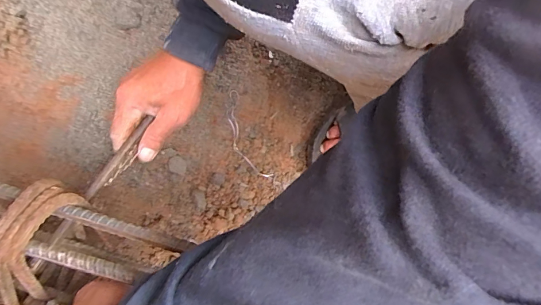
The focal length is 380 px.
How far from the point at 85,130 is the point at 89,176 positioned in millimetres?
62

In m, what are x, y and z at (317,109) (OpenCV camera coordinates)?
(0.066, -0.060, 0.521)

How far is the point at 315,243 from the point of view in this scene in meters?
0.110

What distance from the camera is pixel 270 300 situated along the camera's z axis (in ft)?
0.404

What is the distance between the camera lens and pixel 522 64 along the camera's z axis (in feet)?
0.222

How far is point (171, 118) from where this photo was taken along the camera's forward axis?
0.392m

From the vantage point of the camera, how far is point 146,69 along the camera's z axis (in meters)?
0.384

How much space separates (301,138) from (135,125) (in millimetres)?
219

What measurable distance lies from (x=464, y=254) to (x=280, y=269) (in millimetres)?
60

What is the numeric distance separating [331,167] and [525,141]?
0.218ft

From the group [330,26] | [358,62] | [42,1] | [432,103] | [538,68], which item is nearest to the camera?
[538,68]

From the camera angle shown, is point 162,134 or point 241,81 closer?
point 162,134

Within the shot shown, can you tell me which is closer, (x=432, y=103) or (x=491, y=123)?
(x=491, y=123)

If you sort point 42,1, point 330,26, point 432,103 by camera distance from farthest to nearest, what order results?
point 42,1
point 330,26
point 432,103

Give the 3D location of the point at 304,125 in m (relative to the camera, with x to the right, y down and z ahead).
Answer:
(0.046, -0.037, 0.516)

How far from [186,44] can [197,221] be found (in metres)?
0.230

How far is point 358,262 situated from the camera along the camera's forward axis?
94 millimetres

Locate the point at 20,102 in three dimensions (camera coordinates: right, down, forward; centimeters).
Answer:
(-33.5, -6.7, 50.2)

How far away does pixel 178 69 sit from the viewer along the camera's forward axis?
38.0 cm

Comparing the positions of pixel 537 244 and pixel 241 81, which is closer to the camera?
pixel 537 244

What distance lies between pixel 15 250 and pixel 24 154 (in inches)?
11.25

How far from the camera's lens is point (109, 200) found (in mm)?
503

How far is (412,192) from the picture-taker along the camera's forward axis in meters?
0.090
